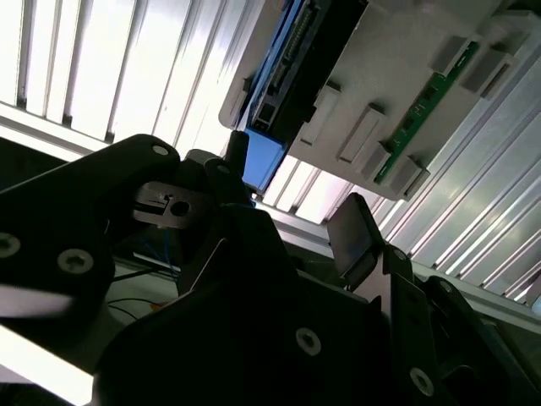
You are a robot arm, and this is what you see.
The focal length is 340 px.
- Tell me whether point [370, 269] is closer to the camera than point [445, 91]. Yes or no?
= yes
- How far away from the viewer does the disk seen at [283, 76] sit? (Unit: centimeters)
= 14.6
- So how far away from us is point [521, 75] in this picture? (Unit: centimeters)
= 29.4
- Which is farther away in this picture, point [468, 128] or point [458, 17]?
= point [468, 128]
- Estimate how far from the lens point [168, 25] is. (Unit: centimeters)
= 27.1
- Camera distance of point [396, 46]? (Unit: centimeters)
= 27.4
